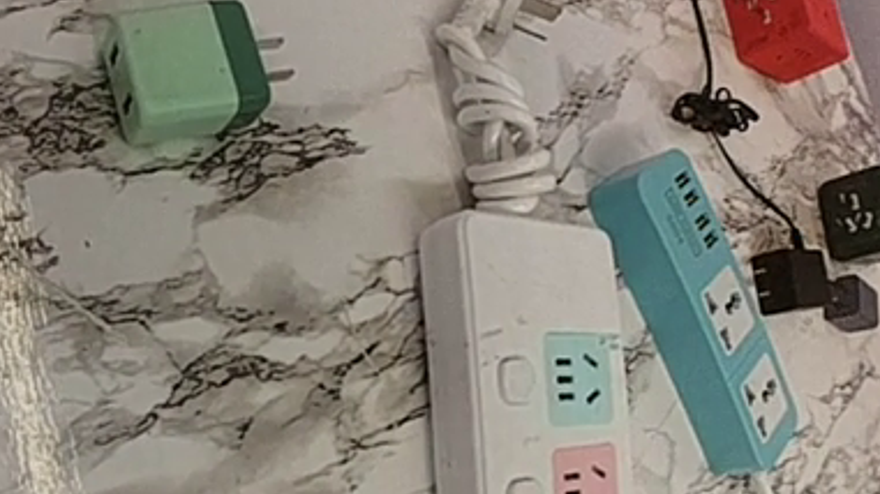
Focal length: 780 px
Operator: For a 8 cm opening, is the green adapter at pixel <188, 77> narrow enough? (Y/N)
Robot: Y.
